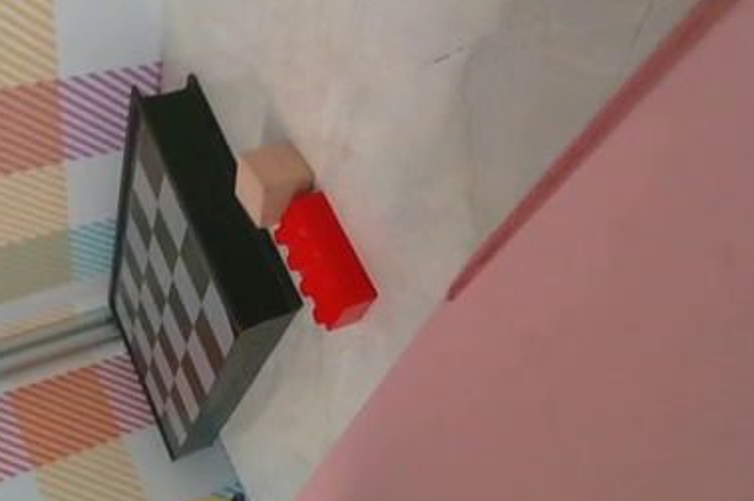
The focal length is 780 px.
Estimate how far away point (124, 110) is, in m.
0.599
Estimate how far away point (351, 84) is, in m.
0.352
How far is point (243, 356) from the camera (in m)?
0.511
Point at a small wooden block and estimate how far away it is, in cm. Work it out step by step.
Location: (275, 171)
Endpoints: (242, 204), (297, 152)
Apparent span = √((297 − 242)² + (204 − 152)²) = 76 px
True span ≈ 4.0 cm
Distance = focal length × true span / apparent span = 780 × 4.0 / 76 = 41.1 cm
